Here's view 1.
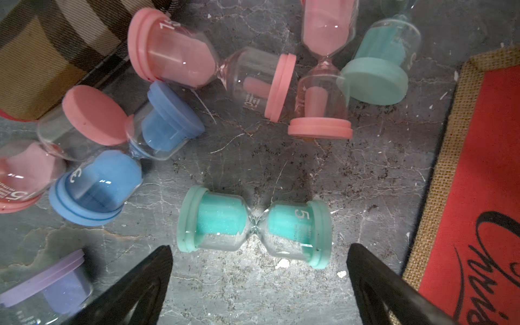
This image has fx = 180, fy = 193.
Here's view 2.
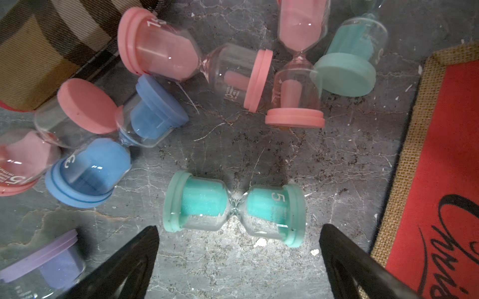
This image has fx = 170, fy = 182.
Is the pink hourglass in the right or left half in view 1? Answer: left
